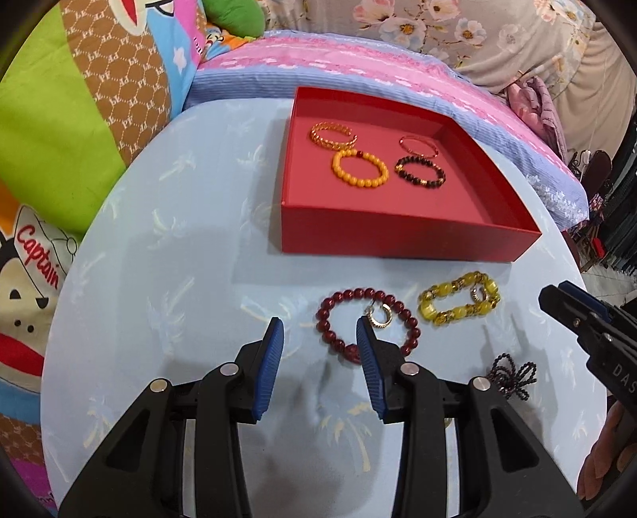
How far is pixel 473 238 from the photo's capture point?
16.3cm

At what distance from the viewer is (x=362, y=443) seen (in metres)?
0.112

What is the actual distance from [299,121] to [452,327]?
29.7 cm

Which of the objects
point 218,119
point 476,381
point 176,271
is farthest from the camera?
point 218,119

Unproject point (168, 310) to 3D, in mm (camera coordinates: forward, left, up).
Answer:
(141, 102, -35)

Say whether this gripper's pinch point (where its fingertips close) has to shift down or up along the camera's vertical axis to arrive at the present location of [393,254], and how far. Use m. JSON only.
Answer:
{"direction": "up", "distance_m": 0.038}

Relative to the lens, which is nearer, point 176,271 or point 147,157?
point 176,271

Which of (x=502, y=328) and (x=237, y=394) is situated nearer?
(x=237, y=394)

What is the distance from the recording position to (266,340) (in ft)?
0.320

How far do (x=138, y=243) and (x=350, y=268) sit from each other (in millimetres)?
175

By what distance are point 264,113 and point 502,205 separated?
33.8 cm

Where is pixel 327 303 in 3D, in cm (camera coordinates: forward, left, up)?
(15.6, -0.5, -2.9)

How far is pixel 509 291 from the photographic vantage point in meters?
0.184

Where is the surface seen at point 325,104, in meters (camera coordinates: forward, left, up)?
(0.288, -0.009, 0.210)

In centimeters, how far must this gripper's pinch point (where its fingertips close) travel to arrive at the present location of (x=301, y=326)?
2.3

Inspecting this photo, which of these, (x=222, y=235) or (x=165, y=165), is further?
(x=165, y=165)

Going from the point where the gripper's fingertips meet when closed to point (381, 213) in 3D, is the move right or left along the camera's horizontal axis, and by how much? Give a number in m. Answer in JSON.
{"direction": "right", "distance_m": 0.037}

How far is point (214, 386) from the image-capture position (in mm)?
66

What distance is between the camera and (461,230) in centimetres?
15.6

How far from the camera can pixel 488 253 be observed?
0.184 metres

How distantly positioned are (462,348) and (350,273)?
0.103 meters

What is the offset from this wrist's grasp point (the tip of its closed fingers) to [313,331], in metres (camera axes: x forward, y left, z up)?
(0.019, 0.003, -0.011)

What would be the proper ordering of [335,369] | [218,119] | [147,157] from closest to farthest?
1. [335,369]
2. [147,157]
3. [218,119]

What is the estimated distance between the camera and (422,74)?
1.884 feet

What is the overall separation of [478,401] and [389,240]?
122mm

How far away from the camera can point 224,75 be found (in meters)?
0.341

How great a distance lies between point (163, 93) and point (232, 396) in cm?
39.4
